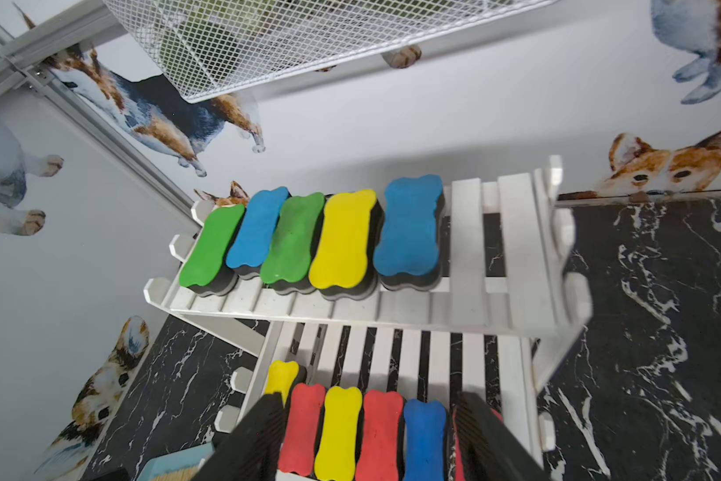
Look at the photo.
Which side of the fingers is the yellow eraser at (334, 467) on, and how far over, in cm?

3.2 cm to the left

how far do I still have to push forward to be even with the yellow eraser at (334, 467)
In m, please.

0.083 m

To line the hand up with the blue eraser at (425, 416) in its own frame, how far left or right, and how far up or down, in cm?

4.6 cm to the right and 15.1 cm down

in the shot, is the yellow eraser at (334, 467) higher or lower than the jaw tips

lower

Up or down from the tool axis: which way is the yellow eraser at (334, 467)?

down

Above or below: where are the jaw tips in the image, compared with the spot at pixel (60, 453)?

above

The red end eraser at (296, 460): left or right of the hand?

left

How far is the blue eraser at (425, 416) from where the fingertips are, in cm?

18.7 cm

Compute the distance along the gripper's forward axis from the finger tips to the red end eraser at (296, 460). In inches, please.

3.7 in

